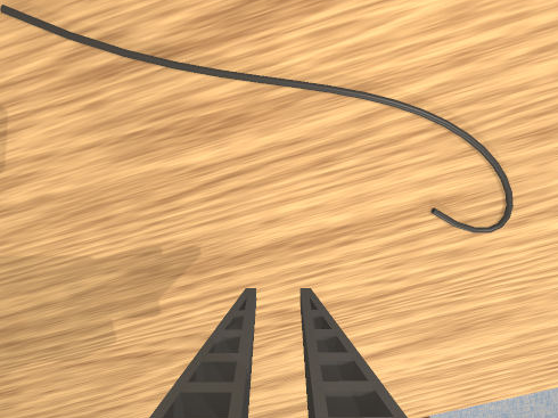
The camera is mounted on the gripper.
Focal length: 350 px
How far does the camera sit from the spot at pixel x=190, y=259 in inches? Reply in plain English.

I'd estimate 9.1 inches.

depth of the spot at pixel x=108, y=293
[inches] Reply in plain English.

That's 9.4 inches.

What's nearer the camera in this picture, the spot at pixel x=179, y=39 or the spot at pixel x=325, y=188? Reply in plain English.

the spot at pixel x=179, y=39

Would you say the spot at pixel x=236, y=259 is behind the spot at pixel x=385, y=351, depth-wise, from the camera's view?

nope

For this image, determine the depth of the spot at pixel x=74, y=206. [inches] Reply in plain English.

About 8.4 inches from the camera.

